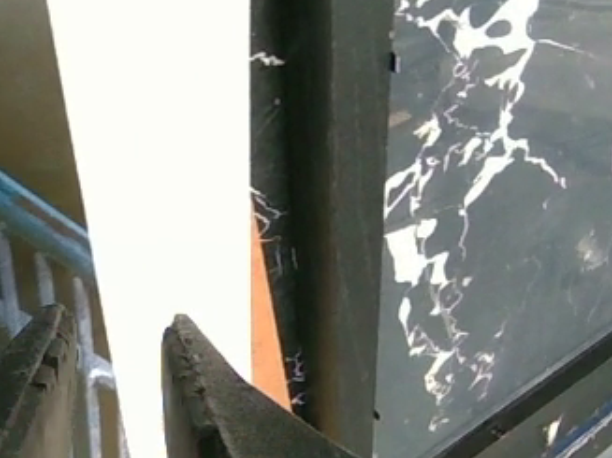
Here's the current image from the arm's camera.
- Camera distance of the point at [291, 378], in centimeters? Round it. Write numbers in words.
- twenty-four centimetres
- quick q: the point at [513, 320] farther from cam than the point at [450, 25]?
- yes
- Pick the nearer of the point at [266, 386] and the point at [163, 290].
- the point at [163, 290]
- How much distance separates the camera from the point at [541, 139], in centimeters? Round it. Write numbers in words.
- twenty-five centimetres
